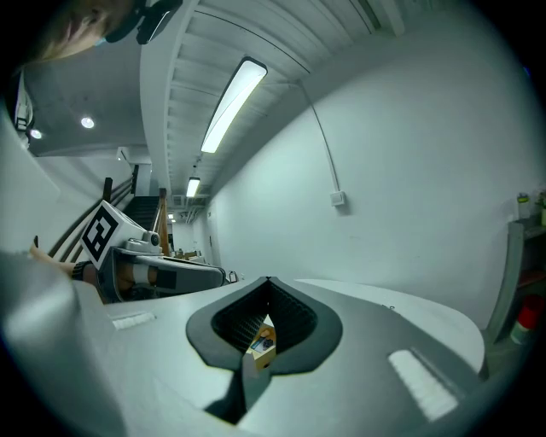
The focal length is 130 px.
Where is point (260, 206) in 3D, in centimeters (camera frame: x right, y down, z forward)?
(-13.8, -12.4, 152.2)

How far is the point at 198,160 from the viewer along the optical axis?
2.099 m

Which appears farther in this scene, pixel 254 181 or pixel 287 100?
pixel 254 181

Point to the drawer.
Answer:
(263,340)

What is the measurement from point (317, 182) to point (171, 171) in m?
2.875

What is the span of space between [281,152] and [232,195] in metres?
1.280

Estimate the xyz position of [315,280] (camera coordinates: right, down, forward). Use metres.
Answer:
(0.331, 0.493, 0.910)

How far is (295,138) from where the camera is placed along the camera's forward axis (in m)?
1.042

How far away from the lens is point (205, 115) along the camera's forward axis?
3.974 ft

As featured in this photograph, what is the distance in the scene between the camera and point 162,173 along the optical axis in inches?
74.14

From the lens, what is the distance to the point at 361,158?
0.658 m

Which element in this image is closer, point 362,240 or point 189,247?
point 362,240

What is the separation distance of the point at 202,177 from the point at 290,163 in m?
2.518

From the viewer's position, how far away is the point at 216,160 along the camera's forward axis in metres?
2.229

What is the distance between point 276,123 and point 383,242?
142.8cm

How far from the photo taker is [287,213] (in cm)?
118.3

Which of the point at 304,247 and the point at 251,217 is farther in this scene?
the point at 251,217

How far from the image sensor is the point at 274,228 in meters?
1.349
